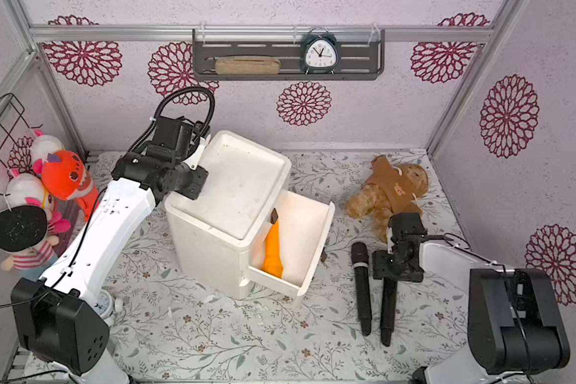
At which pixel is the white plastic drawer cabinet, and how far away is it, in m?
(213, 236), 0.737 m
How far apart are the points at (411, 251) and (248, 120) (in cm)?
66.7
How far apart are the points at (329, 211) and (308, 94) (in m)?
0.405
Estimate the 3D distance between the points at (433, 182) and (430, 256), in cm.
59.0
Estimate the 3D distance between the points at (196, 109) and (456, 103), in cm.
78.8
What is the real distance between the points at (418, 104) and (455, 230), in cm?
39.7
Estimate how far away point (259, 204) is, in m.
0.800
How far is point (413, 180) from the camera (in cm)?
104.1
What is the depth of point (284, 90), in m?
1.117
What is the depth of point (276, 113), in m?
1.184
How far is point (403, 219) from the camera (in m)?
0.794
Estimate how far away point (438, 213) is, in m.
1.086
